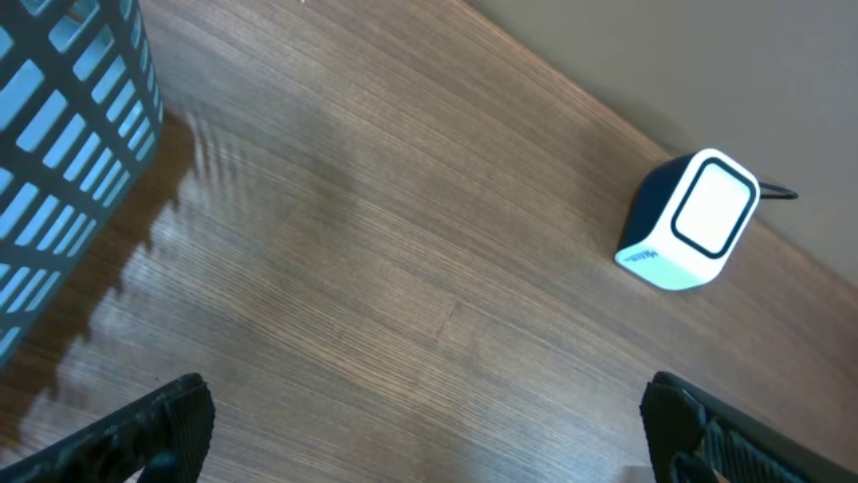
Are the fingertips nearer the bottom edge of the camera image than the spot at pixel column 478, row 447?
no
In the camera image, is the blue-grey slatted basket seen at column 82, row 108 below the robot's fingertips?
no
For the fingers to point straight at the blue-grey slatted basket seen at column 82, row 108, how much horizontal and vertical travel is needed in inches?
6.4 in left, 1.6 in up
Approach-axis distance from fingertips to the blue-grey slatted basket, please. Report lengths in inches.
~5.5 in
